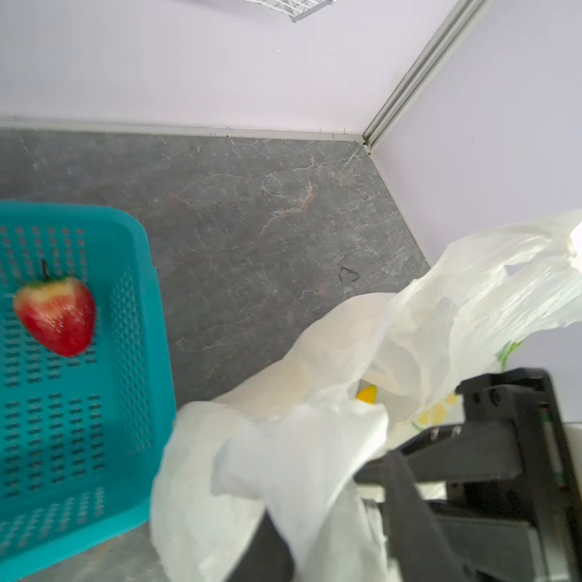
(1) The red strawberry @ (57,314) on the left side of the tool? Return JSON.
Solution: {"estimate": true}
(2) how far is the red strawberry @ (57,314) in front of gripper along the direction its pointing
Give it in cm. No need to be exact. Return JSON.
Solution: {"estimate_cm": 21}
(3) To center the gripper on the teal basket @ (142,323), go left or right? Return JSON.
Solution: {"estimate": "left"}
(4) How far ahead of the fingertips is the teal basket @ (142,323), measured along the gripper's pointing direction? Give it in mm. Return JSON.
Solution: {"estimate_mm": 199}
